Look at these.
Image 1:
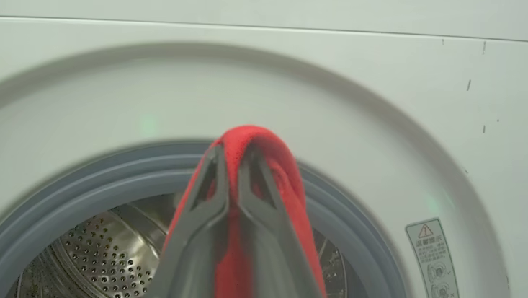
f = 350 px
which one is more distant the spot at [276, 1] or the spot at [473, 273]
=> spot at [473, 273]
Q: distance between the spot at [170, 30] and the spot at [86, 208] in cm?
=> 12.5
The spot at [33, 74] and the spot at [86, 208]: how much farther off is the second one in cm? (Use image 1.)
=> 3.1
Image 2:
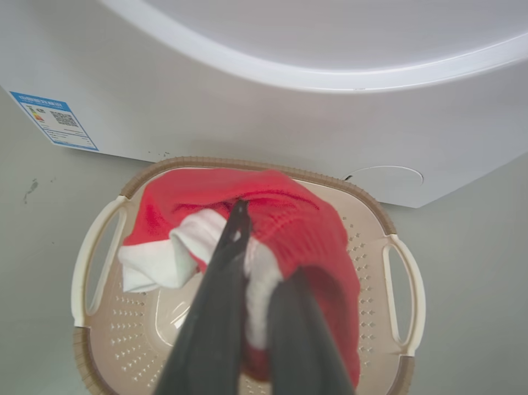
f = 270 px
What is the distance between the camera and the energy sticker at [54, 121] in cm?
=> 35.3
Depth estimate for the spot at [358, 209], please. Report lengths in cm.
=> 33.2
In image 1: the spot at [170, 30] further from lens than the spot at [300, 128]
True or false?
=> false
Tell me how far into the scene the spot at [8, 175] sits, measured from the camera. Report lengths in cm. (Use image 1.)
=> 21.2
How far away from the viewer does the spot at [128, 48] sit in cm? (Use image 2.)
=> 23.4
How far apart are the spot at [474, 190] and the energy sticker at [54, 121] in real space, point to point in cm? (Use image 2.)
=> 74.5
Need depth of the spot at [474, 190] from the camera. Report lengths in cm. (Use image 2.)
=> 55.0
